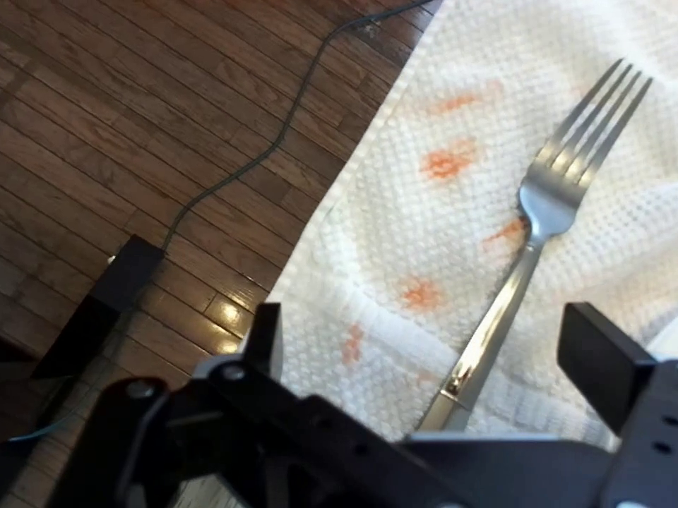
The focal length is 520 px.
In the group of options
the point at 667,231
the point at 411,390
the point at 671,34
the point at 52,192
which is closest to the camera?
the point at 411,390

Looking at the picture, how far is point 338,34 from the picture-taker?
4.241 feet

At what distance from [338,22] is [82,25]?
59.8 centimetres

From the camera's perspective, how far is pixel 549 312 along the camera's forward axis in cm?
21.4

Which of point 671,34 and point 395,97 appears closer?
point 395,97

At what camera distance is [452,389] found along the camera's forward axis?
206 mm

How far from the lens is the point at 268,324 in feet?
0.454

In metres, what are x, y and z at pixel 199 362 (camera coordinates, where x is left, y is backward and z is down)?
(0.293, -1.080, 0.228)

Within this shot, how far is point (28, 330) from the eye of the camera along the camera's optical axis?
1.033 meters

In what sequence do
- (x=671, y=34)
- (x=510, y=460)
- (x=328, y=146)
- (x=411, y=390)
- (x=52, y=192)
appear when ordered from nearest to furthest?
(x=510, y=460), (x=411, y=390), (x=671, y=34), (x=52, y=192), (x=328, y=146)

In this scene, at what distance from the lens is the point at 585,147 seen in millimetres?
230

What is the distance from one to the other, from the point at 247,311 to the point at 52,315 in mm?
395

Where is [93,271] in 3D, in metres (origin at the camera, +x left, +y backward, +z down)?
(0.516, -1.078, 0.038)

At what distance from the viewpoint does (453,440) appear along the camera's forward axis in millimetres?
97

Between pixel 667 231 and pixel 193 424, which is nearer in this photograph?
pixel 193 424

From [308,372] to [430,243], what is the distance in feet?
0.234

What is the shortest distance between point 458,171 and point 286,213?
0.978 m

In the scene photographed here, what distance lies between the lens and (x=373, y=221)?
0.692 feet

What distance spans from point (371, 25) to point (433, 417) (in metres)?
1.286

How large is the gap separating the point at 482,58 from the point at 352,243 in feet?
0.336

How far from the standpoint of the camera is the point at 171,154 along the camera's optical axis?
1.156m

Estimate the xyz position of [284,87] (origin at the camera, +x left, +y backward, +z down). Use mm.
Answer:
(130, -1240, -400)

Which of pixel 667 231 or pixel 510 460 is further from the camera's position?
pixel 667 231
